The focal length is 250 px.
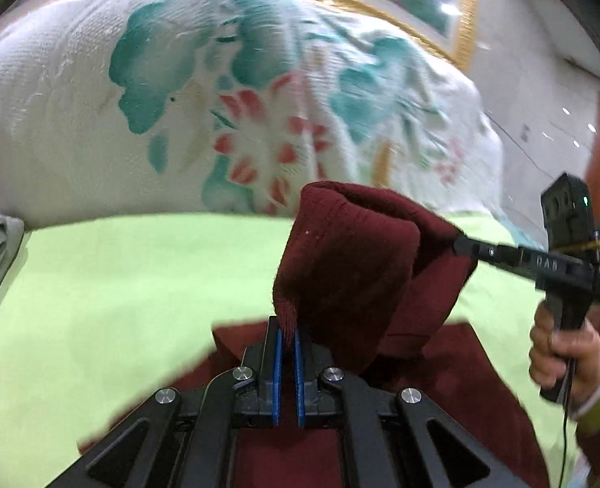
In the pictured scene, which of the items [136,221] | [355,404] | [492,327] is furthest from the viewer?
[492,327]

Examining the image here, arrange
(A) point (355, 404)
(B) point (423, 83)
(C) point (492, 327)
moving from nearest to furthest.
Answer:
(A) point (355, 404) < (C) point (492, 327) < (B) point (423, 83)

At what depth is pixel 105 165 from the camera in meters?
0.220

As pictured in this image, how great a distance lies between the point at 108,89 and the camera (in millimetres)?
171

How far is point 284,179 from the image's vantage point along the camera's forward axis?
0.336 m

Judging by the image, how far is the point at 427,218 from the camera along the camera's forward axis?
15.9cm

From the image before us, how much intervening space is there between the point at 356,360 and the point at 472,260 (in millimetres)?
154

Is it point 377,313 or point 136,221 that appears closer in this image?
point 377,313

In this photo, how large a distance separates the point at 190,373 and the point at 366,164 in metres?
0.364

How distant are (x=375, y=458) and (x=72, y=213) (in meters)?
0.373

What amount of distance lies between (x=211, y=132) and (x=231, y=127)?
2.4 cm

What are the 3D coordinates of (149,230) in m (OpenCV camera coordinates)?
(-0.181, -0.019, 0.266)

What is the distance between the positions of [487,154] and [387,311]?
729 mm

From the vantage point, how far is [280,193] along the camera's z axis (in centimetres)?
34.8

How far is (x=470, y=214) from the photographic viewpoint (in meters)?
0.573

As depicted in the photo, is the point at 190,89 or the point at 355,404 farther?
the point at 190,89

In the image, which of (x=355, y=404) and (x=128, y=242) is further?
(x=128, y=242)

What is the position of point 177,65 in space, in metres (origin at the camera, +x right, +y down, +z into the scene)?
(-0.125, -0.191, 0.192)

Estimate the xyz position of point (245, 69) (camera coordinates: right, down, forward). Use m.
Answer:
(-0.056, -0.194, 0.225)

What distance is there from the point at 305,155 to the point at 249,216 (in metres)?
0.113

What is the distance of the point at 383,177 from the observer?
40.9cm

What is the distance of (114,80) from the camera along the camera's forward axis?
0.555ft

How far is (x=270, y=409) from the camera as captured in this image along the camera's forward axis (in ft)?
0.212
